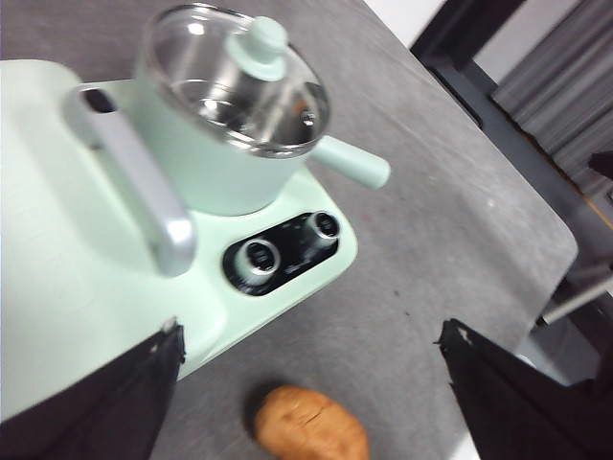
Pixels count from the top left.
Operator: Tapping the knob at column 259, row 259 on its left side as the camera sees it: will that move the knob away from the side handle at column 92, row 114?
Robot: yes
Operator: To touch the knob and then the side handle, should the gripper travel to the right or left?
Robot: left
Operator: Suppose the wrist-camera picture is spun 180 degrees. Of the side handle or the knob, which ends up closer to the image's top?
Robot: the knob
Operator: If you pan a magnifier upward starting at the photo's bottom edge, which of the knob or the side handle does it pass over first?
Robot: the knob
